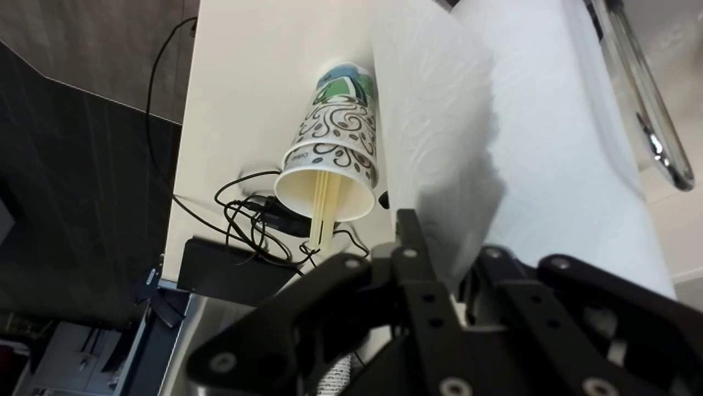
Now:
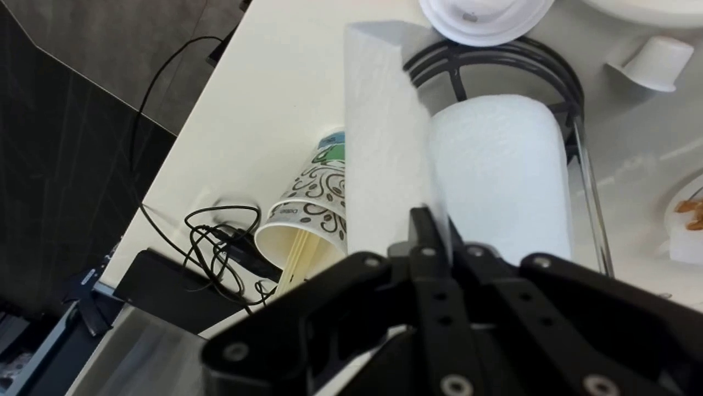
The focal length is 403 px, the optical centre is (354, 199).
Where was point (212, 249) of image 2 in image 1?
[250, 222]
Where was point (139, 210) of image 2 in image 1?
[173, 201]
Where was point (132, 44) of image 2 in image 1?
[128, 50]
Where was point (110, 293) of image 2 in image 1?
[174, 287]
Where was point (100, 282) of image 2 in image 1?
[162, 279]
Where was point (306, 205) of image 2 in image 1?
[315, 146]
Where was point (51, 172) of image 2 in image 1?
[96, 194]
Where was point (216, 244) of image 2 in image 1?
[252, 216]
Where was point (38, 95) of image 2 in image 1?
[62, 124]
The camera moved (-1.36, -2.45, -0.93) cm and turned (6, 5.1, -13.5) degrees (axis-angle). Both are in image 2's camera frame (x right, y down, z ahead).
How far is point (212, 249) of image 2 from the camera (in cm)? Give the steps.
In image 1: (250, 222)
Lens distortion: small
Corrected for the turn = (250, 222) rotated by (-6, -5.1, 13.5) degrees = (202, 235)
Shift in y = 235 - 249 = -14 px
Pixels from centre = 235 - 199 = 36 px
Depth = (focal length * move down - pixels from centre * move ahead) / shift = (403 * (-2.45) - 36 * (-0.93)) / (-14) = (-987.35 - (-33.48)) / (-14) = -953.87 / (-14) = 68.1 cm
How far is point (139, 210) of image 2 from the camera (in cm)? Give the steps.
In image 1: (173, 201)
Lens distortion: small
Corrected for the turn = (173, 201) rotated by (-6, -5.1, 13.5) degrees = (128, 195)
Shift in y = 195 - 210 = -15 px
Pixels from centre = 195 - 199 = -4 px
Depth = (focal length * move down - pixels from centre * move ahead) / shift = (403 * (-2.45) - (-4) * (-0.93)) / (-15) = (-987.35 - 3.72) / (-15) = -991.07 / (-15) = 66.1 cm
